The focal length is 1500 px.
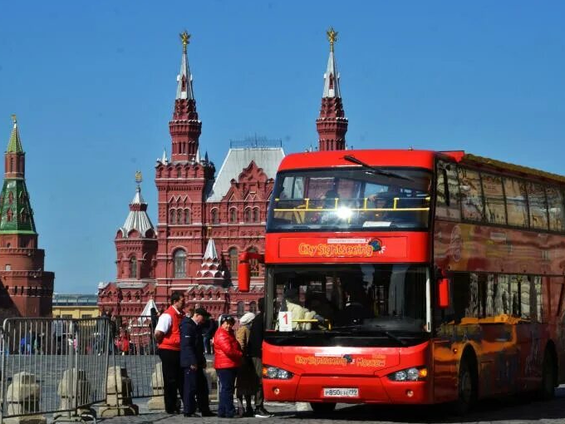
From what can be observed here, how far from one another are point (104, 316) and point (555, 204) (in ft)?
24.1

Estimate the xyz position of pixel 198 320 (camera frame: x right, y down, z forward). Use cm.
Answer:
(-108, 139, 1921)

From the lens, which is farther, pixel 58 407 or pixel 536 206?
pixel 536 206

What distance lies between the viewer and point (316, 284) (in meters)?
17.6

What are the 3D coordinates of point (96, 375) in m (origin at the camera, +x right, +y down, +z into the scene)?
(-2.30, 2.02, 18.48)

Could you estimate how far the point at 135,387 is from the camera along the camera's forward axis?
80.1 ft

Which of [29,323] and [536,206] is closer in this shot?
[29,323]

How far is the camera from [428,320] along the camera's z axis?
1717cm

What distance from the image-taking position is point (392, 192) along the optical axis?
17.6 meters

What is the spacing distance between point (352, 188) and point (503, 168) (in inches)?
128

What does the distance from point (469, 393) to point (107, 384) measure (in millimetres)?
4718

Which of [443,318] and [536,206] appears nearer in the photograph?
[443,318]

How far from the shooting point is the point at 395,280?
17279 millimetres

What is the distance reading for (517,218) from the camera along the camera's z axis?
67.5ft

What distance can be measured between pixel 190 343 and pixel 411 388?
3.12 m

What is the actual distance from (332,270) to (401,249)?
873 mm

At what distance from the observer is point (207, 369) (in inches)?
878

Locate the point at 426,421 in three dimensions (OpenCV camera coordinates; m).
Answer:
(1.74, 2.53, 18.10)

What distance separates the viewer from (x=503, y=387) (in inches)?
795

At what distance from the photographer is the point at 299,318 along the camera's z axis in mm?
17643

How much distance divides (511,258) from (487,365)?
161cm
